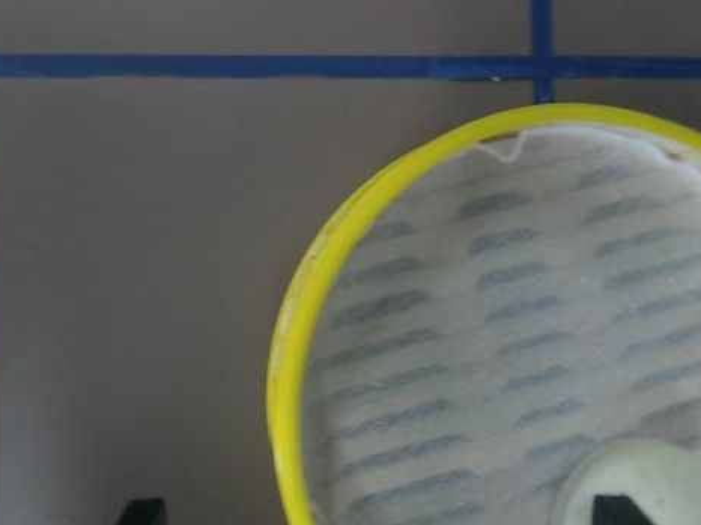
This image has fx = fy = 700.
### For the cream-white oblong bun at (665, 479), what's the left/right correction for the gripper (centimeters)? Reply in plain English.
The off-center distance of the cream-white oblong bun at (665, 479) from the gripper centerline is 12.4 cm to the right.

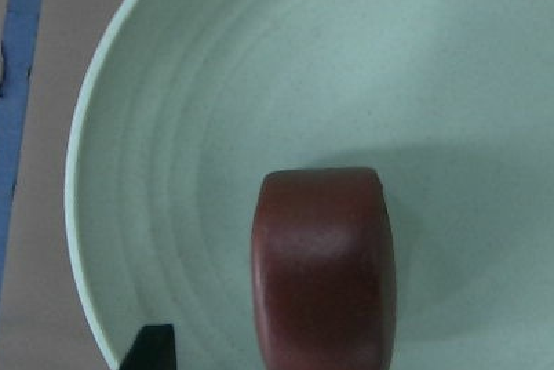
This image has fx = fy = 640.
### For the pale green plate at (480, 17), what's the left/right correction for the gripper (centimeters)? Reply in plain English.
The off-center distance of the pale green plate at (480, 17) from the gripper centerline is 3.5 cm to the right.

